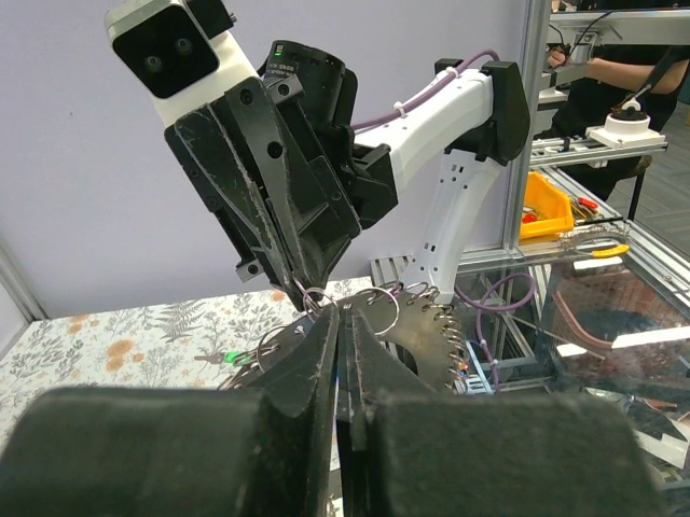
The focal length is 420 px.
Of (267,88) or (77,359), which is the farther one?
(77,359)

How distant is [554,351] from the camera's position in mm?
654

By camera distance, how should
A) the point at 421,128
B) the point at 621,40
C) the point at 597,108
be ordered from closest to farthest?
the point at 421,128 < the point at 621,40 < the point at 597,108

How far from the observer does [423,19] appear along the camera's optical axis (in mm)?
668

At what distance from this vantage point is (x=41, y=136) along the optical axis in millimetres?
714

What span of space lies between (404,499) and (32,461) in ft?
0.088

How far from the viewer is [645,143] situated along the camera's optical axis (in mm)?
1221

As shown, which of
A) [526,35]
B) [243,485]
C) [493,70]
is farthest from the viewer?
[526,35]

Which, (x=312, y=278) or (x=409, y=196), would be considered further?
(x=409, y=196)

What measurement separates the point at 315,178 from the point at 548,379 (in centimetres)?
53.9

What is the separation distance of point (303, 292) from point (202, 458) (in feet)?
0.455

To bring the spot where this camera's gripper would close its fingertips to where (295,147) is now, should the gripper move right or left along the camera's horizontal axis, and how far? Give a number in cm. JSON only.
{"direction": "left", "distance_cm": 2.4}

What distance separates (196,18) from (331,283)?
0.675 meters

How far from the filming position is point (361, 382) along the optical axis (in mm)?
80

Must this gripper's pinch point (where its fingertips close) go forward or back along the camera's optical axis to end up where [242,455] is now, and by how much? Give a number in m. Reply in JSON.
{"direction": "back", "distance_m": 0.117}

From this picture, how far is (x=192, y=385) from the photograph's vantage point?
2.193 ft

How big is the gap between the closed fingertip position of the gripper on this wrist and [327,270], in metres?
0.061

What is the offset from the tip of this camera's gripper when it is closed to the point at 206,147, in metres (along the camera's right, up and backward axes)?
(-0.067, 0.077, -0.060)

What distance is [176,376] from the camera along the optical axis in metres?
0.688

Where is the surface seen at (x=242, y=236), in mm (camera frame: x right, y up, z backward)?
(-62, 16, -245)

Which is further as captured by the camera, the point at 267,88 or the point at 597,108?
the point at 597,108

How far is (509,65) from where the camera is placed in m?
0.443

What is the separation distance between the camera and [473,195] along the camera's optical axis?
0.521 metres

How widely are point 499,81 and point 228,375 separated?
22.41 inches

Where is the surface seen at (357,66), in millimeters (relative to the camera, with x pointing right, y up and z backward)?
(16, 330, -695)

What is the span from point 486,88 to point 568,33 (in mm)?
609

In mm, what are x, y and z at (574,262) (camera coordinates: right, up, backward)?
(461, 3, -848)
